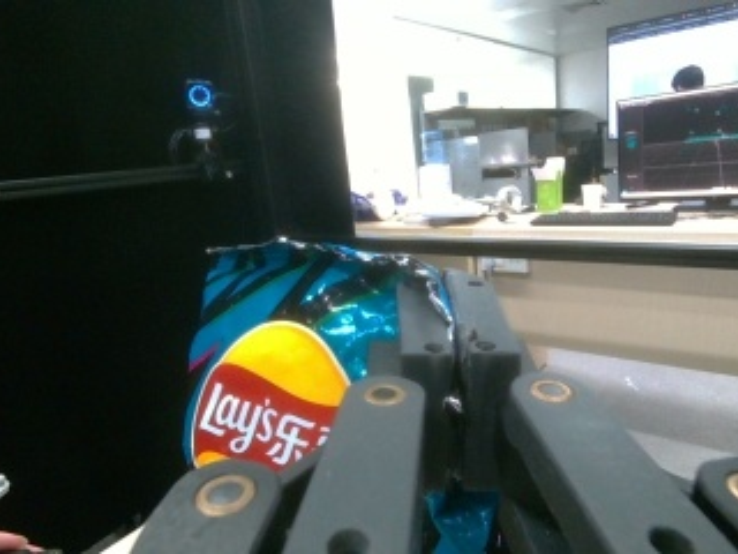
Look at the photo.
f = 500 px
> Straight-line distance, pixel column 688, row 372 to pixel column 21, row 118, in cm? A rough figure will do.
About 242 cm
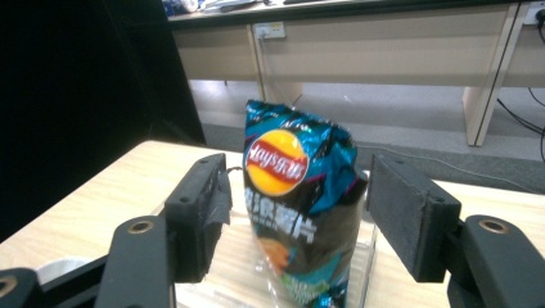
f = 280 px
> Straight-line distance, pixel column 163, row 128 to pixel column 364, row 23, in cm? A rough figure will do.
About 118 cm
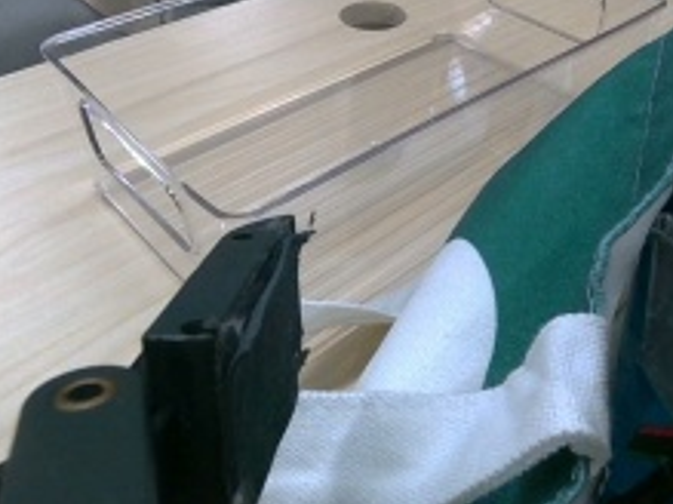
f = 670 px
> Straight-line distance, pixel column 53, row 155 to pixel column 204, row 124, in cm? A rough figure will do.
About 8 cm
